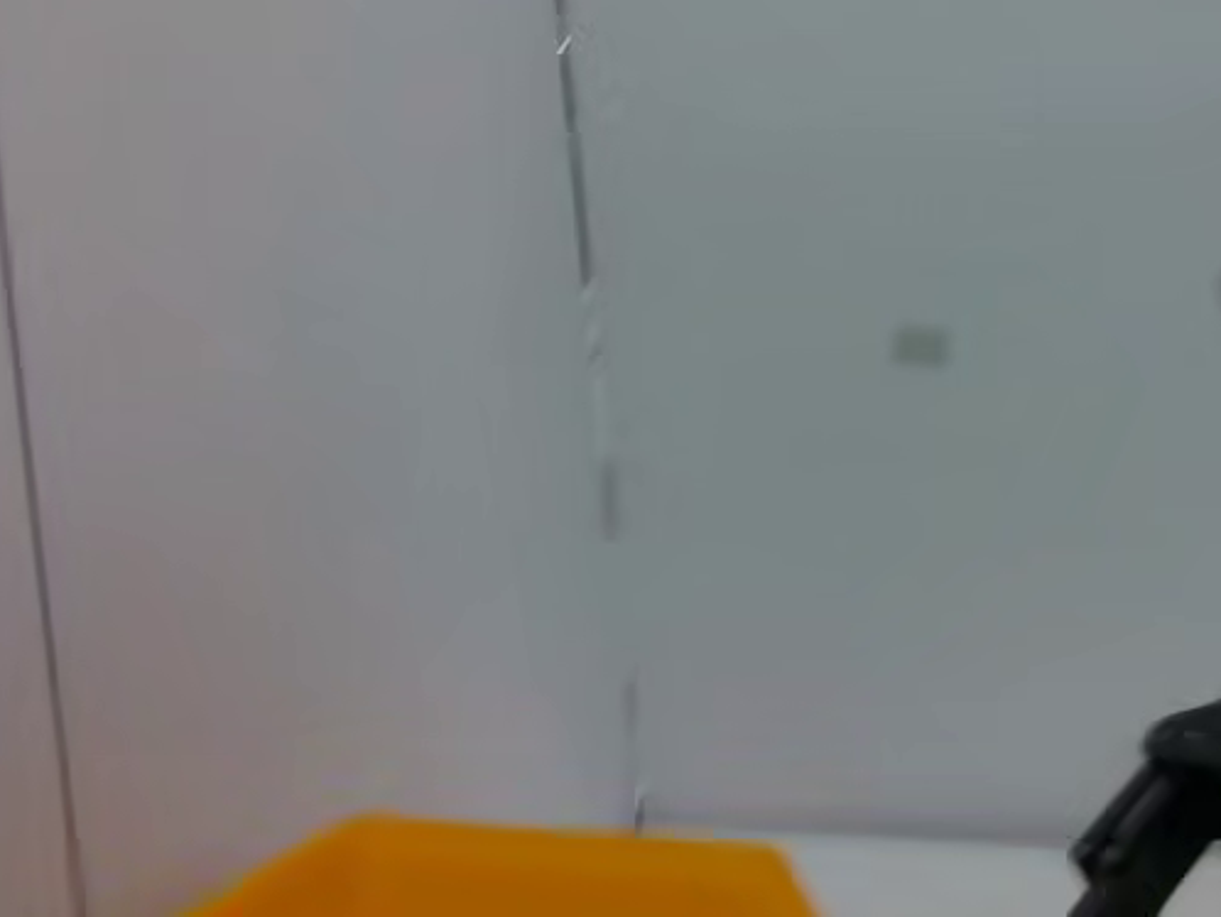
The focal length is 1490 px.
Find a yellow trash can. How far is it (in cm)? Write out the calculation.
Location: (378, 866)
Edges: (268, 866), (785, 866)
Size in pixels = 785 - 268 = 517 px
Actual size ≈ 18.6 cm
Depth = focal length * actual size / size in pixels = 1490 * 18.6 / 517 = 53.6 cm
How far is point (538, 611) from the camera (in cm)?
79.0
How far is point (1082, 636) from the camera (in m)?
0.77
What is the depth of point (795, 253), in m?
0.81
